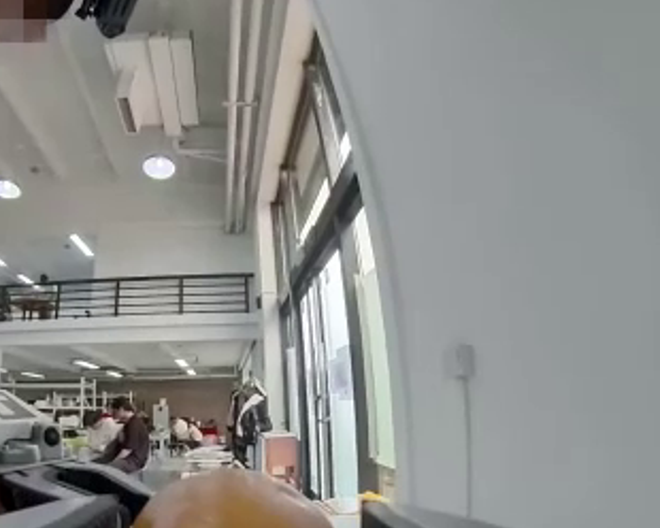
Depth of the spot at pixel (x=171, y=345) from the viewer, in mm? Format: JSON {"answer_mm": 4682}
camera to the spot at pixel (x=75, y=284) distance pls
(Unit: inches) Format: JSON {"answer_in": 174.0}
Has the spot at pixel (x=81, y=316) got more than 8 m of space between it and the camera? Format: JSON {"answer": false}
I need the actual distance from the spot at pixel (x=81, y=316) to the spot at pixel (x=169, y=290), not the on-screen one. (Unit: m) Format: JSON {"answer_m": 1.611}
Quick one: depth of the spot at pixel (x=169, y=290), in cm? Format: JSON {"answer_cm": 481.4}
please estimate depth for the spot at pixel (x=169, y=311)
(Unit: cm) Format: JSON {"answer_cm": 465.6}
